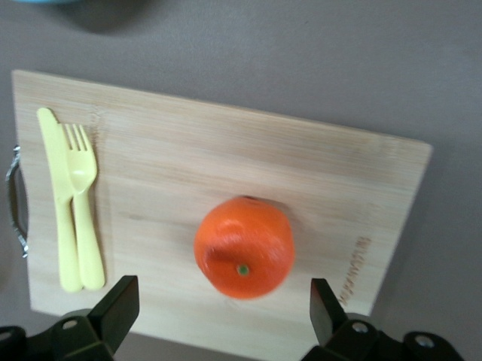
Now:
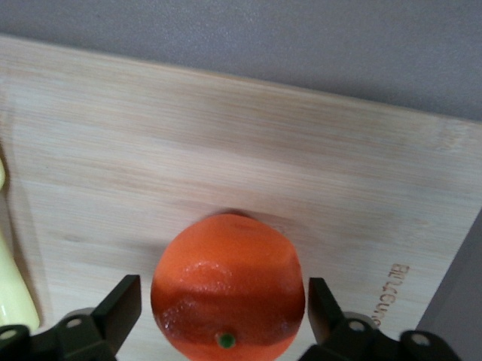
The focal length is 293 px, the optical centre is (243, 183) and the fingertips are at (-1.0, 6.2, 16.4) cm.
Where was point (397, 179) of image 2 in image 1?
[356, 175]
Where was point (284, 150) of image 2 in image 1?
[281, 156]
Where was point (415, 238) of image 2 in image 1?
[372, 218]
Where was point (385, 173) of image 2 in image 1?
[348, 171]
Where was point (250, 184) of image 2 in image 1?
[259, 179]
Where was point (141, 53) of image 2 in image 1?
[190, 94]
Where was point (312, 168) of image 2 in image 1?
[300, 168]
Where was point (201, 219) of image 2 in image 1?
[226, 200]
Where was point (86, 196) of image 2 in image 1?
[148, 187]
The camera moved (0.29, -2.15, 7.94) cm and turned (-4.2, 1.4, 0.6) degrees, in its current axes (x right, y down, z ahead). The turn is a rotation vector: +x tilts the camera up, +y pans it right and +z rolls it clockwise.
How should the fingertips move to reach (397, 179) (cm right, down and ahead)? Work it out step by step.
Same point in image 1: (356, 175)
Lens distortion: small
With the camera's turn undone = (356, 175) rotated by (4.2, -1.4, -0.6) degrees = (348, 152)
Shift in x = 348 - 397 = -49 px
Pixels from centre = 348 - 243 = 105 px
Depth = (focal length * move right - pixels from centre * move ahead) / shift = (293 * 0.29 - 105 * 7.94) / (-49) = (84.97 - 833.7) / (-49) = -748.73 / (-49) = 15.3 cm
Right of the camera = (x - centre x) * depth / focal length = (397 - 243) * 15.3 / 293 = 8.0 cm
Down from the camera = (y - centre y) * depth / focal length = (179 - 183) * 15.3 / 293 = -0.2 cm
Offset = (right, down, depth) - fingertips = (8.0, -0.2, 15.3) - (-1.0, 6.2, 16.4) = (9.0, -6.4, -1.1) cm
Would the fingertips close on that exact spot? no
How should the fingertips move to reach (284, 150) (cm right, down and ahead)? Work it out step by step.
Same point in image 1: (281, 156)
Lens distortion: small
With the camera's turn undone = (281, 156) rotated by (4.2, -1.4, -0.6) degrees = (274, 134)
Shift in y = 134 - 150 = -16 px
Pixels from centre = 134 - 183 = -49 px
Depth = (focal length * move down - pixels from centre * move ahead) / shift = (293 * (-2.15) - (-49) * 7.94) / (-16) = (-629.95 - (-389.06)) / (-16) = -240.89 / (-16) = 15.1 cm
Right of the camera = (x - centre x) * depth / focal length = (284 - 243) * 15.1 / 293 = 2.1 cm
Down from the camera = (y - centre y) * depth / focal length = (150 - 183) * 15.1 / 293 = -1.7 cm
Offset = (right, down, depth) - fingertips = (2.1, -1.7, 15.1) - (-1.0, 6.2, 16.4) = (3.1, -7.9, -1.3) cm
Would the fingertips close on that exact spot? no
